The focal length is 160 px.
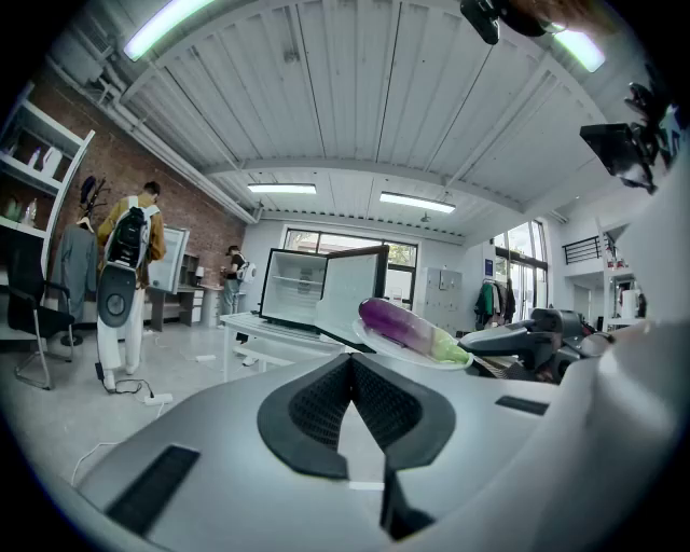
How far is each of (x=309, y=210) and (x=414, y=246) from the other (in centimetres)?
281.9

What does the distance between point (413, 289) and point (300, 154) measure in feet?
12.046

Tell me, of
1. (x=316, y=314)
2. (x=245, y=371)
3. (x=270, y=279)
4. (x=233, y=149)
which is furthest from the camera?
(x=233, y=149)

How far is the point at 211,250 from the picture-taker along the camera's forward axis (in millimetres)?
3003

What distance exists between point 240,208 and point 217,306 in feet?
7.380

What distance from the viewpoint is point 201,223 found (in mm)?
2581

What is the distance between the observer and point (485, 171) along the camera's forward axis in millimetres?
1666

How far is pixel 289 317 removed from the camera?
3.367 ft

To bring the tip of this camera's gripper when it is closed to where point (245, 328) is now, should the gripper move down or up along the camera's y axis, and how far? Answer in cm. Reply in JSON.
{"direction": "down", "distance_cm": 26.3}

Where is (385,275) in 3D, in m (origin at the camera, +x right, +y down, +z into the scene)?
(0.159, 0.001, 0.661)

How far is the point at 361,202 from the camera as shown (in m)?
3.215

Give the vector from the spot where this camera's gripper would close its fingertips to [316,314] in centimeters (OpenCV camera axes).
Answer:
(-17.5, 16.2, 76.4)

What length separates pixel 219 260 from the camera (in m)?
3.276

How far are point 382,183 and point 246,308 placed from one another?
4.310 m

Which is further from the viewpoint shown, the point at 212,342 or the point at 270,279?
the point at 212,342

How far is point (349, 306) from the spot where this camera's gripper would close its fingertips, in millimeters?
668

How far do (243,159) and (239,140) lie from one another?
1.434ft

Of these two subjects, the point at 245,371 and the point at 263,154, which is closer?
the point at 245,371

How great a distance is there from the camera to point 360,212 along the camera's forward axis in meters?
3.701

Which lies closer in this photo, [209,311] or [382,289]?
[382,289]

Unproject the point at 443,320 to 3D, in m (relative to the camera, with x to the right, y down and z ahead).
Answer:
(2.247, 1.062, 3.395)

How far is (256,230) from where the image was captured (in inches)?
161.79

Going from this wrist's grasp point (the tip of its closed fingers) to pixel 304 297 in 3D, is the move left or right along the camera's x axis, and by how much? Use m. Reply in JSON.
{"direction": "left", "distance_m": 0.329}

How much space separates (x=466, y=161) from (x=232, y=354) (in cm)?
318.8

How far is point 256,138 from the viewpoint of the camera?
171.3cm

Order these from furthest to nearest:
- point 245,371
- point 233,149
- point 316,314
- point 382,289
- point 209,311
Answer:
1. point 209,311
2. point 233,149
3. point 245,371
4. point 316,314
5. point 382,289

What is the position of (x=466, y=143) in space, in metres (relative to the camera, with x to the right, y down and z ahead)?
(1.422, -1.568, 1.363)
